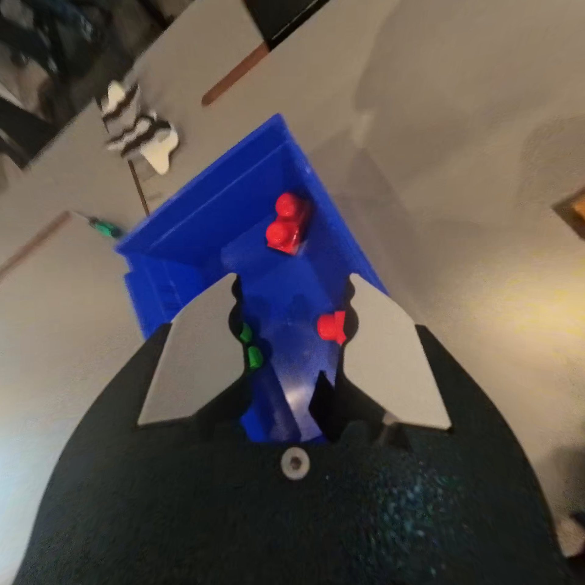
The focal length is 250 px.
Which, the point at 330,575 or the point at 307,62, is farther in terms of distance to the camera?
the point at 307,62

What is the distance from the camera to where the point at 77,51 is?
1.627 m

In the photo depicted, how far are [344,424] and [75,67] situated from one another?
2.614m

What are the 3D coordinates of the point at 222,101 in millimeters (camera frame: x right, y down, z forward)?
(-100, -273, 352)

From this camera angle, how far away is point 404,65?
0.891 ft

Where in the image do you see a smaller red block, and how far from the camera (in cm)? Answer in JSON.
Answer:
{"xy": [331, 326], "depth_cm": 24.7}

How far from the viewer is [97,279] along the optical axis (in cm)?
41.0

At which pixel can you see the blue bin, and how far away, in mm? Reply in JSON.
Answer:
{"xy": [313, 179], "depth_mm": 187}

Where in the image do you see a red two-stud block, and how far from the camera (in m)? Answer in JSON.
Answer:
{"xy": [286, 228], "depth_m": 0.266}

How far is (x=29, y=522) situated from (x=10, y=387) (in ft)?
0.766

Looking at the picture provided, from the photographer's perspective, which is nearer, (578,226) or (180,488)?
(180,488)

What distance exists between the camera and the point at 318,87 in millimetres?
304

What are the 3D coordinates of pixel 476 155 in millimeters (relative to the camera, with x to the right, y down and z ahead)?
(182, -136, 243)

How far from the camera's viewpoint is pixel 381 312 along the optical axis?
9.7cm

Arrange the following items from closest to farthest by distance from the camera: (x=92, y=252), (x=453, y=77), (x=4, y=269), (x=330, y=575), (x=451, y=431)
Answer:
1. (x=330, y=575)
2. (x=451, y=431)
3. (x=453, y=77)
4. (x=92, y=252)
5. (x=4, y=269)

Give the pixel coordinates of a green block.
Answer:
(251, 348)

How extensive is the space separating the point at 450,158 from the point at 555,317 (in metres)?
0.177

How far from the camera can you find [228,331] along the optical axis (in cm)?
8.8

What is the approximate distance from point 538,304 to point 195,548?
0.976 ft

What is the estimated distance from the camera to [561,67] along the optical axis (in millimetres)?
225

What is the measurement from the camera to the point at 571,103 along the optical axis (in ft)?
0.724
